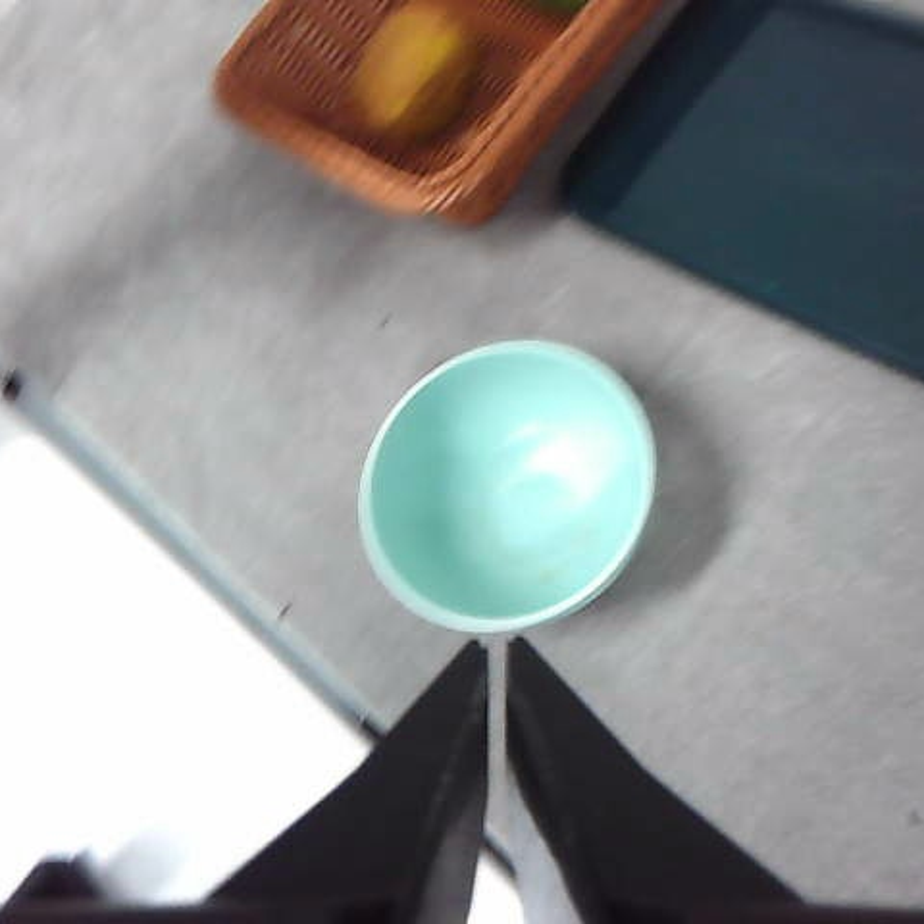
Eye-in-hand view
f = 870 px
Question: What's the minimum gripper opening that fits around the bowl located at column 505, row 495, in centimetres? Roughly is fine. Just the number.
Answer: 12

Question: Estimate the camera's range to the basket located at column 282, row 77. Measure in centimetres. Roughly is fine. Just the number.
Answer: 50

